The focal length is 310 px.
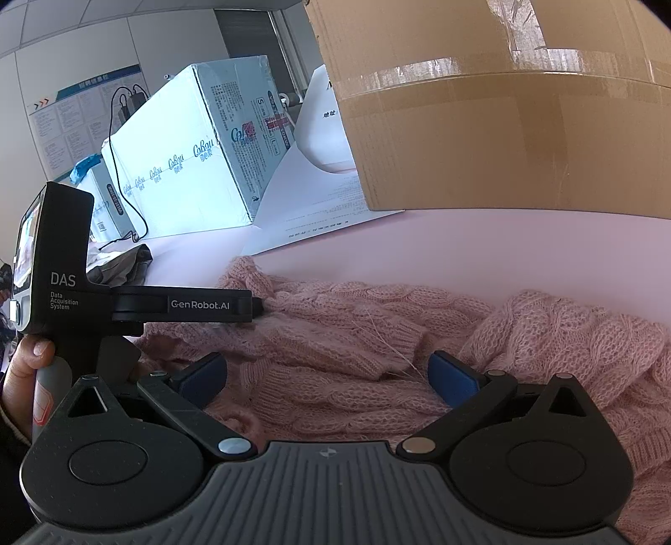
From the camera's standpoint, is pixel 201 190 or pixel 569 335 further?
pixel 201 190

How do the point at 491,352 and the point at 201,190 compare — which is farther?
the point at 201,190

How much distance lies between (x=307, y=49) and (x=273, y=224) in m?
3.99

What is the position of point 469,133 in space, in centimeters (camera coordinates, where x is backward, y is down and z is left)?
(-25.6, -14.1, -13.7)

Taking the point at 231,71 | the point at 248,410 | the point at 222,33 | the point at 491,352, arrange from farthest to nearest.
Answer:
the point at 222,33
the point at 231,71
the point at 248,410
the point at 491,352

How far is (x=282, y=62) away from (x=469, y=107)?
412.0cm

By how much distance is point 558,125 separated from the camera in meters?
0.20

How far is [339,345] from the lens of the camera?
14.9 centimetres

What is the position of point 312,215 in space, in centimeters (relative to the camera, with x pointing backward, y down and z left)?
(-42.7, -8.9, 1.9)

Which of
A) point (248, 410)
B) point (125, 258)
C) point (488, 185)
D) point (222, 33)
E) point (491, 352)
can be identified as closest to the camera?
point (491, 352)

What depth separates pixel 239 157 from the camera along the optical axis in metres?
0.43

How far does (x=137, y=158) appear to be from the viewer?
0.52 meters

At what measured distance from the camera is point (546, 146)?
0.22 m

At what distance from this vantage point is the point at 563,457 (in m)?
0.04

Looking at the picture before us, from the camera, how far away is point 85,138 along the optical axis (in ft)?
5.86

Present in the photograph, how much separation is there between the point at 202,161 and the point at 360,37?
305 mm

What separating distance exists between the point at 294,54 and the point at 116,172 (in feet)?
12.51

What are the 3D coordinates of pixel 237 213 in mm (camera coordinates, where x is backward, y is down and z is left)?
(-475, -105, 140)

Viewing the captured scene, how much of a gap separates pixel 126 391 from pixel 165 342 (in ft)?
0.43

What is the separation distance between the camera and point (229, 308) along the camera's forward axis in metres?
0.18

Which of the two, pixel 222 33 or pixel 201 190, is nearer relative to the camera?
pixel 201 190

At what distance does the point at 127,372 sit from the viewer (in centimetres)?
16.1

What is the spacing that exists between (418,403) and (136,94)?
0.88 m
